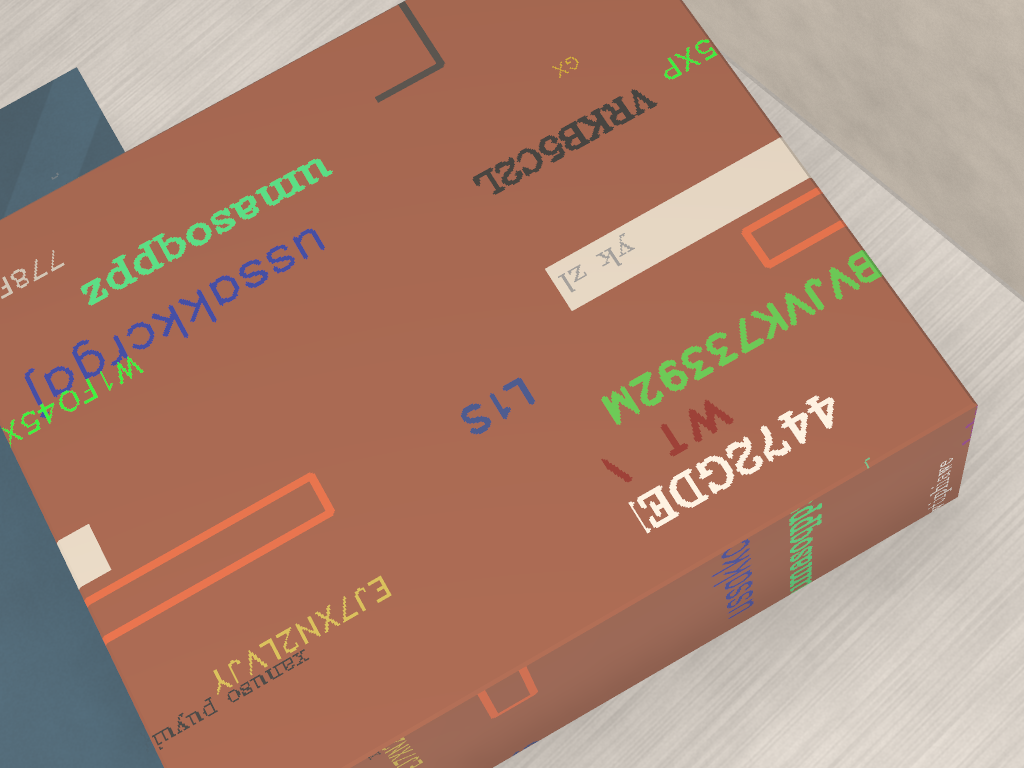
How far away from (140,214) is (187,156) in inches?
0.75

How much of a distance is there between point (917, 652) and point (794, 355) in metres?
0.087

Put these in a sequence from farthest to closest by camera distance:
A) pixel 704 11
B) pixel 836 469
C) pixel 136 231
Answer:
pixel 704 11 > pixel 136 231 > pixel 836 469

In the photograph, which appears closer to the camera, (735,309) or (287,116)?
(735,309)

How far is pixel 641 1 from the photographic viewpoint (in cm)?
50.5

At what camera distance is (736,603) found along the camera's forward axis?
0.486 m

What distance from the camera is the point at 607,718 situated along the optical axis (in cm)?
49.9

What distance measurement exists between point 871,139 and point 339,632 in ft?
1.501

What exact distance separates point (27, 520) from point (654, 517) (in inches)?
7.29

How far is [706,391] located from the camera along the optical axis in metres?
0.461

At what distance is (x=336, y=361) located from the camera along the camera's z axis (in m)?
0.476

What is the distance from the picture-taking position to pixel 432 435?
46.6cm

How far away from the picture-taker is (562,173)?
48.8 centimetres

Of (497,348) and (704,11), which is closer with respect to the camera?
(497,348)

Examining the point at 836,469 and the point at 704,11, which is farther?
the point at 704,11

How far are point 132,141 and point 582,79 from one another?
6.05 inches

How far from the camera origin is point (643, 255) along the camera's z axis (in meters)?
0.477

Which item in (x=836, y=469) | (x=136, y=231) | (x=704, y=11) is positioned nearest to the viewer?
(x=836, y=469)

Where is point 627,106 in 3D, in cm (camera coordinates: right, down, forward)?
(2.8, -6.8, 49.3)

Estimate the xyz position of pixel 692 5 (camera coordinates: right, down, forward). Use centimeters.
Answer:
(7.9, -16.7, 88.3)

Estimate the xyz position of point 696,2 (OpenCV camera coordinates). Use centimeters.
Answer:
(8.1, -16.7, 87.7)

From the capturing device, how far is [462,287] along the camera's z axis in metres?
0.480

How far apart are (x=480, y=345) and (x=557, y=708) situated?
0.089m
